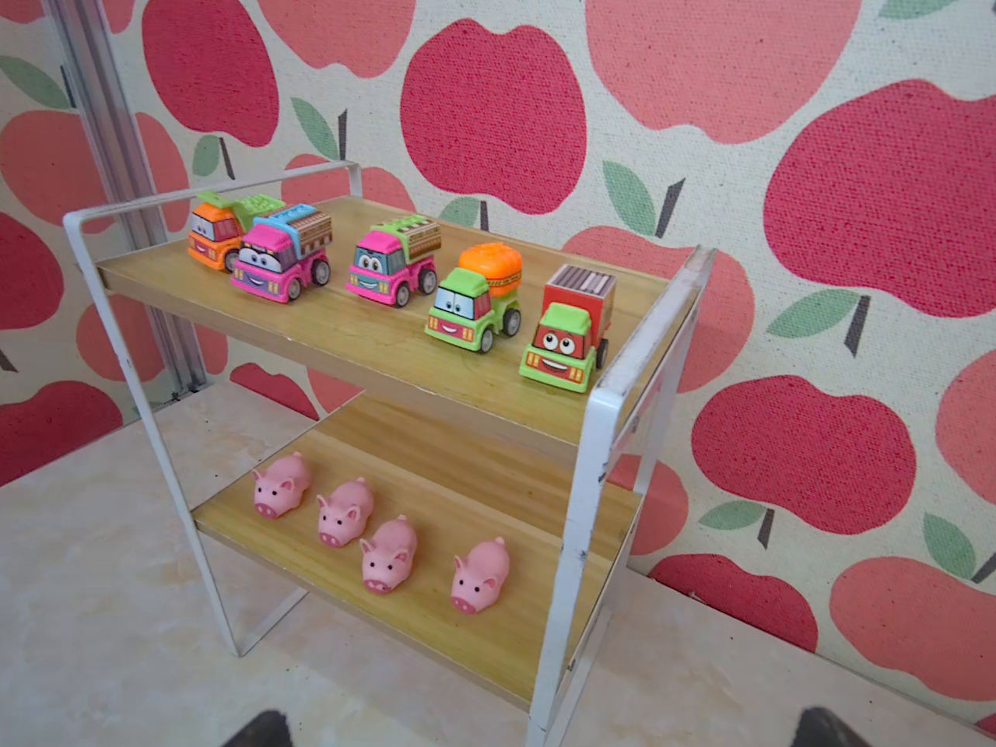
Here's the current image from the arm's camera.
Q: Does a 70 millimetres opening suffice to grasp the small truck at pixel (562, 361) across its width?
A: yes
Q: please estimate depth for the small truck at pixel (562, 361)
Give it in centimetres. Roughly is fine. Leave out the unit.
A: 22
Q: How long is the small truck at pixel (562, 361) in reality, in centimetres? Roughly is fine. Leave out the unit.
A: 5
